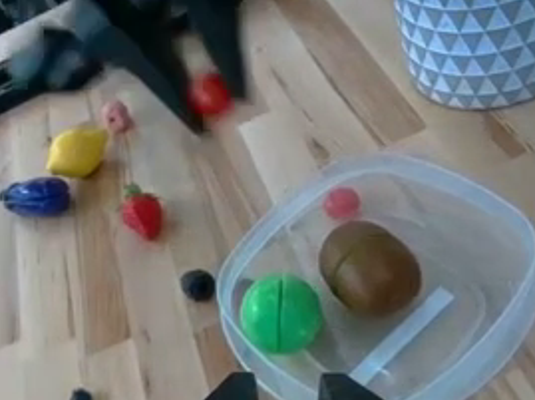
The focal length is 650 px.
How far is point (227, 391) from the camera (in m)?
0.097
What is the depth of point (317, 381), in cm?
39.6
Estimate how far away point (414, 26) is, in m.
0.454
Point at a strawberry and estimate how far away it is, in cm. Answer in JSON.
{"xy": [140, 215], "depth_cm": 50.4}
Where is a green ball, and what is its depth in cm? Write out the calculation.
Location: (281, 313)
Endpoints: (239, 315), (323, 315)
Size in the image = 323 - 239 = 84 px
Physical size ≈ 5.0 cm
Distance = focal length · physical size / size in the image = 650 · 5.0 / 84 = 38.7 cm
